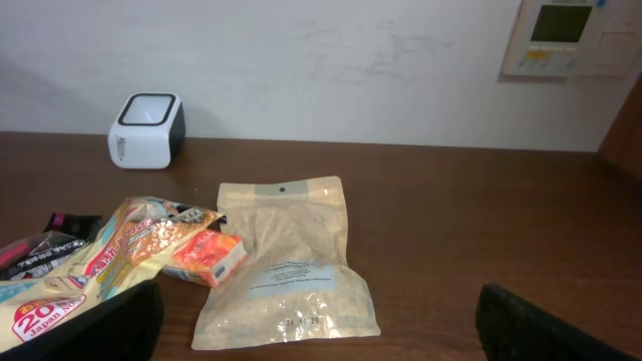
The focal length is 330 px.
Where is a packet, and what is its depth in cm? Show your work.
Pixel: (213, 254)
Opposite edges: (185, 279), (230, 235)
Span in the image = √((230 − 185)² + (279 − 235)²) = 63 px
True span ≈ 5.6 cm
Depth = focal length × true span ÷ span in the image = 330 × 5.6 ÷ 63 = 29.3 cm
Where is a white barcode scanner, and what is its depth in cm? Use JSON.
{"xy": [145, 135], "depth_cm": 48.4}
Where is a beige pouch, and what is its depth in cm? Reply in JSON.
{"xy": [293, 297], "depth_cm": 26.4}
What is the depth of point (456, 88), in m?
0.59
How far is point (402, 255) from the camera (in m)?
0.36
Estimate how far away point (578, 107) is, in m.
0.61
